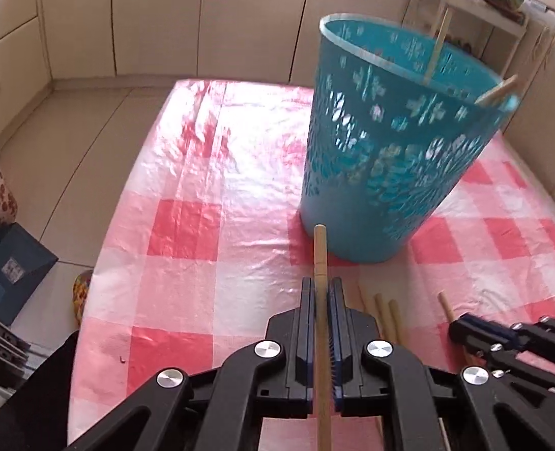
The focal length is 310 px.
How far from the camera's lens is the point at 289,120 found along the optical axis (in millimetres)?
355

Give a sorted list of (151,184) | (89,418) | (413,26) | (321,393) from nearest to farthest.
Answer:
(321,393), (89,418), (151,184), (413,26)

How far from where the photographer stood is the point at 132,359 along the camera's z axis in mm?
171

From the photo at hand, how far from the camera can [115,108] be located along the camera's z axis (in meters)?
1.060

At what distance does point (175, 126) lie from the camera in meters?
0.315

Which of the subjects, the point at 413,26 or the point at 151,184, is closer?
the point at 151,184

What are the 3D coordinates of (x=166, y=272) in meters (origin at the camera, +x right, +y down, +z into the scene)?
(-0.081, 0.034, 0.215)

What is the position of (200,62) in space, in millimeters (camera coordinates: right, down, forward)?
(-316, -626, 1079)

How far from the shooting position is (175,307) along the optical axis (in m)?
0.200

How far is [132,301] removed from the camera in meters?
0.196

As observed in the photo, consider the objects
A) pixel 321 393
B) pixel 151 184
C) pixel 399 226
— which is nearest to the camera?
pixel 321 393

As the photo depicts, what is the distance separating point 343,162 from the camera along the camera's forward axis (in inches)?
7.03

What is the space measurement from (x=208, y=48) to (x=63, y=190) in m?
0.725

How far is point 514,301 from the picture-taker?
0.227m

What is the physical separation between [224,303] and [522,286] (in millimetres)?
280

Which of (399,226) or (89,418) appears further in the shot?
(399,226)

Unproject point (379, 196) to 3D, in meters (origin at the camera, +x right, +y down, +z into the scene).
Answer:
(0.061, -0.017, 0.180)

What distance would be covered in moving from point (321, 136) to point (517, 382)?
0.191 metres

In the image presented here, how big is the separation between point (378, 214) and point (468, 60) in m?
0.142

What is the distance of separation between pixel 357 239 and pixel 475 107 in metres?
0.126

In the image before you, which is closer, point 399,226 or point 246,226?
point 399,226

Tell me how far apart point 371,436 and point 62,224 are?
2.862 feet

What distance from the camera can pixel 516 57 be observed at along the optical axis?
0.737m
